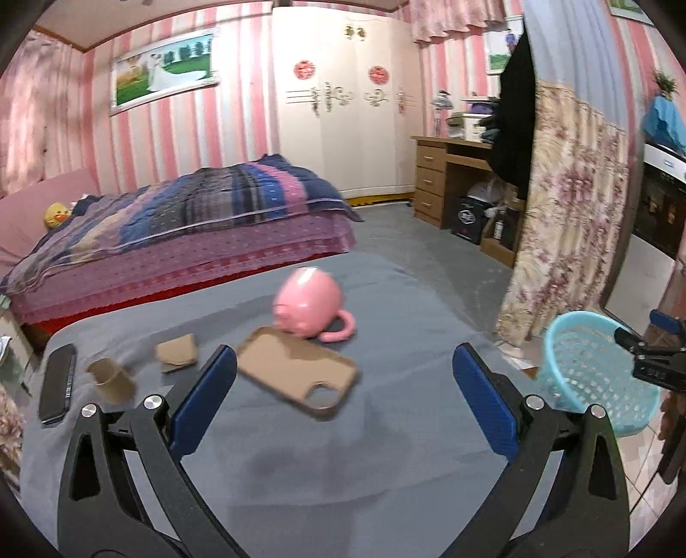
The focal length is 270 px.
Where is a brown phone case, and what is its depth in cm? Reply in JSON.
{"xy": [295, 369], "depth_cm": 28.3}
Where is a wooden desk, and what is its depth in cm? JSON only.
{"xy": [445, 171], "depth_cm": 180.5}
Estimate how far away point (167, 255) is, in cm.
90.3
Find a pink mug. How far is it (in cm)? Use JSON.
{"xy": [308, 306], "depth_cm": 30.6}
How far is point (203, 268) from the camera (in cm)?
98.7
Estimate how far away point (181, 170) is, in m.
2.33
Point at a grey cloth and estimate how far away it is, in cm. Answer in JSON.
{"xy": [385, 451], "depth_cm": 19.5}
